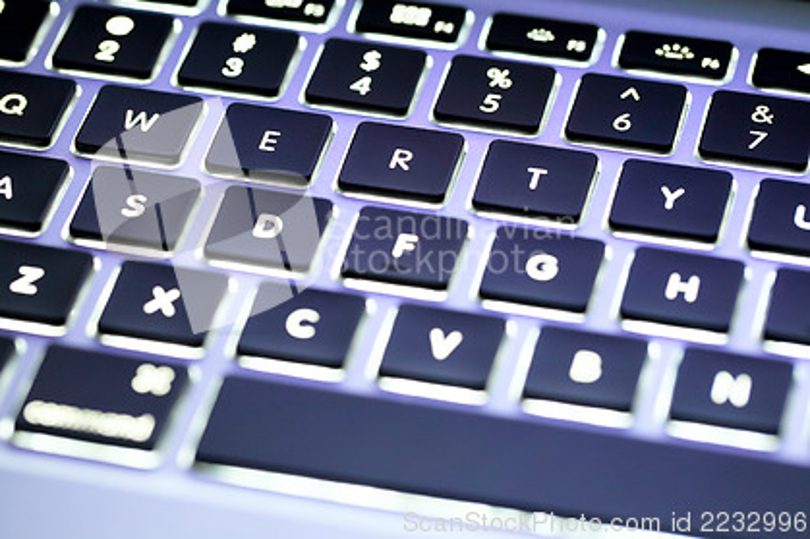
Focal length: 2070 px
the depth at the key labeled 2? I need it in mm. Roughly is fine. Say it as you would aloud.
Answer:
two hundred seventy-seven millimetres
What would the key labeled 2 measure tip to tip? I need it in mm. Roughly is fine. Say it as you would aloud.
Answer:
sixteen millimetres
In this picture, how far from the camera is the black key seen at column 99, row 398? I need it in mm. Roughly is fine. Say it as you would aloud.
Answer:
two hundred forty-three millimetres
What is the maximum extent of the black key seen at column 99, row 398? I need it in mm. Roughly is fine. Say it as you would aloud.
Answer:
nineteen millimetres
